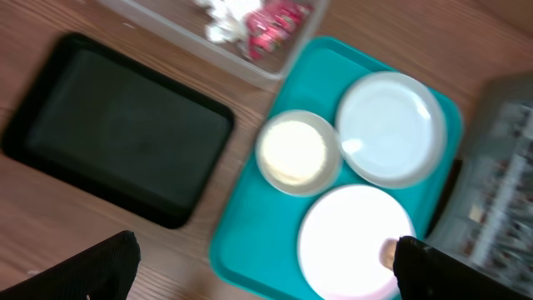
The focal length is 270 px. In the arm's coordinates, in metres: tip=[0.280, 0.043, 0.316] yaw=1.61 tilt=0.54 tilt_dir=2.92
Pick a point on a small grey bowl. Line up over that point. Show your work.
Small grey bowl: pixel (308, 190)
Going straight down, the gripper lands at: (234, 187)
Error right in the image ~ 0.107 m
Error up in the image ~ -0.003 m
Image right, in the arm's axes = (cos(yaw), sin(yaw)) = (cos(1.61), sin(1.61)) = (-0.039, 0.999)
Image up, in the arm's axes = (-sin(yaw), cos(yaw)) = (-0.999, -0.039)
Move = error right * image right + error up * image up = 0.107 * (-0.039, 0.999) + (-0.003) * (-0.999, -0.039) = (-0.001, 0.107) m
New position = tip + move = (0.280, 0.043) + (-0.001, 0.107) = (0.279, 0.150) m
Distance to move = sqrt((-0.001)**2 + 0.107**2) = 0.107 m
Already lined up (within 0.02 m)? 0.107 >= 0.02, so no
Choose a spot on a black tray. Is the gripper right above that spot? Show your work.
Black tray: pixel (113, 128)
Going straight down, the gripper lands at: (234, 187)
Error right in the image ~ -0.178 m
Error up in the image ~ 0.084 m
Image right, in the arm's axes = (cos(yaw), sin(yaw)) = (cos(1.61), sin(1.61)) = (-0.039, 0.999)
Image up, in the arm's axes = (-sin(yaw), cos(yaw)) = (-0.999, -0.039)
Move = error right * image right + error up * image up = -0.178 * (-0.039, 0.999) + 0.084 * (-0.999, -0.039) = (-0.077, -0.181) m
New position = tip + move = (0.280, 0.043) + (-0.077, -0.181) = (0.203, -0.138) m
Distance to move = sqrt((-0.077)**2 + (-0.181)**2) = 0.197 m
Lined up (within 0.02 m)? 0.197 >= 0.02, so no
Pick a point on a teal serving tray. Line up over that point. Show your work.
Teal serving tray: pixel (252, 251)
Going straight down, the gripper lands at: (234, 187)
Error right in the image ~ 0.029 m
Error up in the image ~ -0.098 m
Image right, in the arm's axes = (cos(yaw), sin(yaw)) = (cos(1.61), sin(1.61)) = (-0.039, 0.999)
Image up, in the arm's axes = (-sin(yaw), cos(yaw)) = (-0.999, -0.039)
Move = error right * image right + error up * image up = 0.029 * (-0.039, 0.999) + (-0.098) * (-0.999, -0.039) = (0.097, 0.033) m
New position = tip + move = (0.280, 0.043) + (0.097, 0.033) = (0.377, 0.076) m
Distance to move = sqrt(0.097**2 + 0.033**2) = 0.102 m
Already lined up (within 0.02 m)? 0.102 >= 0.02, so no
